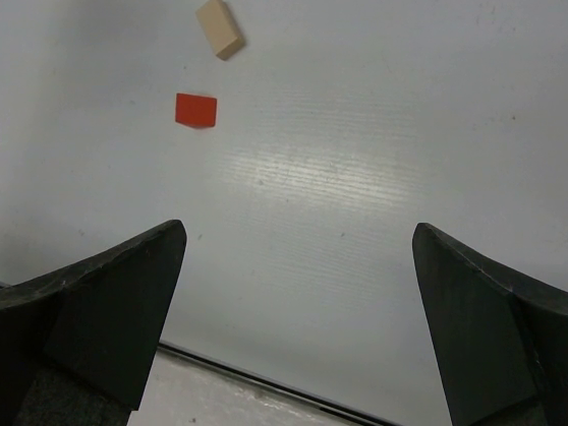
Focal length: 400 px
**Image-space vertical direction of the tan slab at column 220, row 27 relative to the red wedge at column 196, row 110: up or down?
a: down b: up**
b

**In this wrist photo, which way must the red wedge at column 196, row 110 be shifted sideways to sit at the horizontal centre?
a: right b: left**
a

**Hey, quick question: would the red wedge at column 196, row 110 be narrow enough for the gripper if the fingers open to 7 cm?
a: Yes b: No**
a

